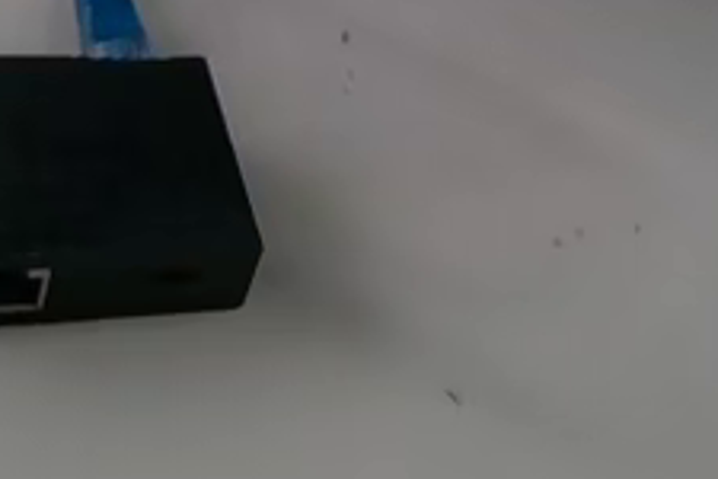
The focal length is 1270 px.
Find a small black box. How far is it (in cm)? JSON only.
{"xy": [122, 212], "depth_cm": 20.0}
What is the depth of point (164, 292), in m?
0.204
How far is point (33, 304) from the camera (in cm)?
19.7
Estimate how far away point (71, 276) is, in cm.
19.5
